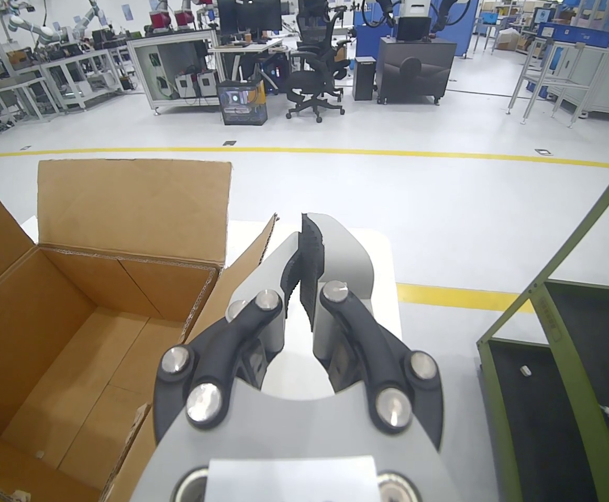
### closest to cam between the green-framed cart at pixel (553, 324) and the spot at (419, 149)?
The green-framed cart at pixel (553, 324).

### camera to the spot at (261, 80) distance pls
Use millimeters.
Estimated at 2475 millimeters.

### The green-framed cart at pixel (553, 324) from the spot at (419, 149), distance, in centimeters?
Just about 195.2 centimeters.

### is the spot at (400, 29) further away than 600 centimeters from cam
no

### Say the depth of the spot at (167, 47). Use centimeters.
Approximately 272.0 centimeters.

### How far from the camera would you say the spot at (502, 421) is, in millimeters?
692 millimeters, roughly.

